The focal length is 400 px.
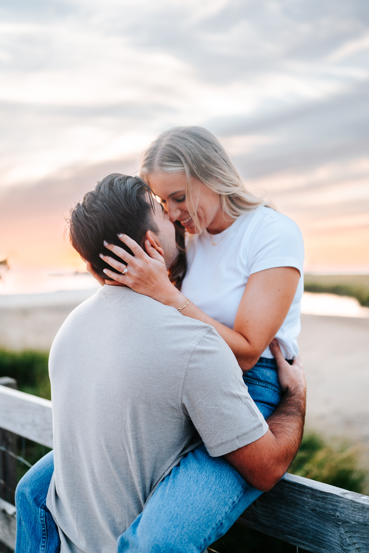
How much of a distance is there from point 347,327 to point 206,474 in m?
10.2

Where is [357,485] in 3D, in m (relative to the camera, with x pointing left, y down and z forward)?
(-1.46, 1.77, 3.41)

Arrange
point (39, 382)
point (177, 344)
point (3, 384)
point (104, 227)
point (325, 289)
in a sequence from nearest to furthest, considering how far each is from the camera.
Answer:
point (177, 344), point (104, 227), point (3, 384), point (39, 382), point (325, 289)

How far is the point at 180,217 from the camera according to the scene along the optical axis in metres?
1.93

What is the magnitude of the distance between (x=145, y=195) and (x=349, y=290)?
1071cm

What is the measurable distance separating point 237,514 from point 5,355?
6.25m

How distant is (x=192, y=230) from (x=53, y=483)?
1217mm

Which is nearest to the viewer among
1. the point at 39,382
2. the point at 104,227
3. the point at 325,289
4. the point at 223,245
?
the point at 104,227

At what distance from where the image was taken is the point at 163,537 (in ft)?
3.12

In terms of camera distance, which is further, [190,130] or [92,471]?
[190,130]

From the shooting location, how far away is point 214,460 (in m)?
1.09

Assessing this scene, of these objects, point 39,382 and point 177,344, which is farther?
point 39,382

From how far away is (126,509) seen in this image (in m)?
1.07

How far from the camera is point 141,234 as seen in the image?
50.0 inches

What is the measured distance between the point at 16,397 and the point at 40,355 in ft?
15.3

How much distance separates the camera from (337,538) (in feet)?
3.89

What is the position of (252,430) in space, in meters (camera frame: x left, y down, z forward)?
(-0.17, 0.39, 1.03)

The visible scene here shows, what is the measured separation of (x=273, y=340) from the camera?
1689 millimetres

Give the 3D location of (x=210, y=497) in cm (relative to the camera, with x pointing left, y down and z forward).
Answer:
(-7, 57, 104)

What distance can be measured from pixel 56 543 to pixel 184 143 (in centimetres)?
160

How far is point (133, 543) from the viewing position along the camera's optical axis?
3.16ft

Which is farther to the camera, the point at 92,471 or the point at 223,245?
the point at 223,245

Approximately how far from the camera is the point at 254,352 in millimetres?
1505
